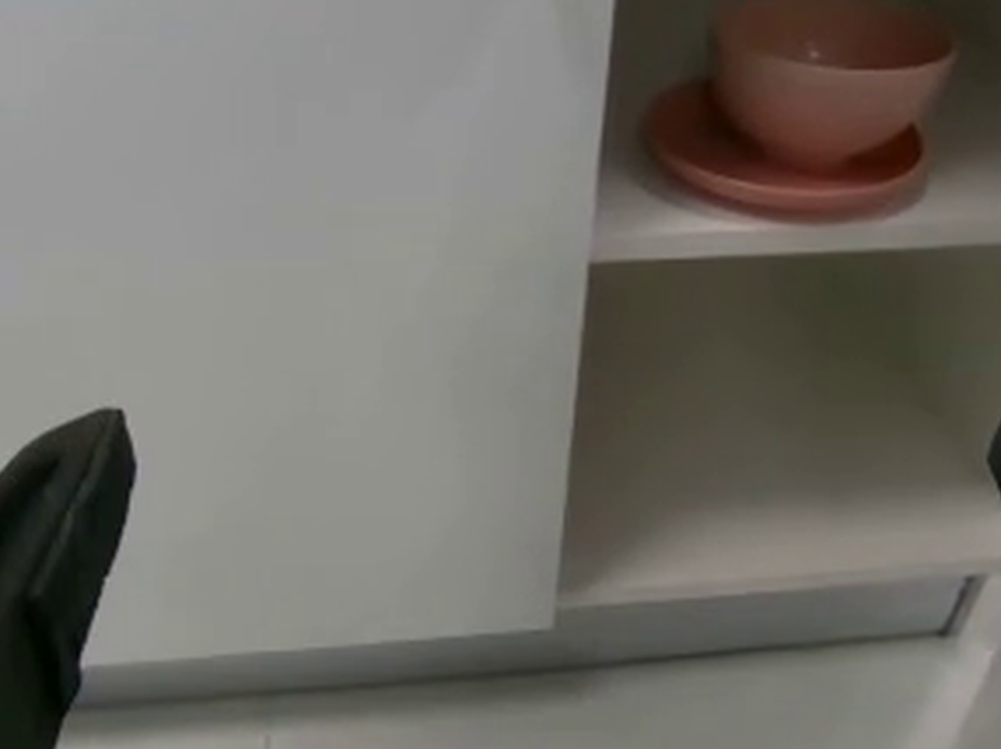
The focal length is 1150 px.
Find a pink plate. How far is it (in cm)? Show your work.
Location: (782, 180)
Opposite edges: (642, 128), (921, 192)
Size in pixels = √((921 − 642)² + (192 − 128)²) = 286 px
Real size ≈ 17.4 cm
Depth = focal length × real size / size in pixels = 1150 × 17.4 / 286 = 70.0 cm
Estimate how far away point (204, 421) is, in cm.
65.7
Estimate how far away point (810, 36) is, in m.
0.739
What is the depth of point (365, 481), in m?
0.700
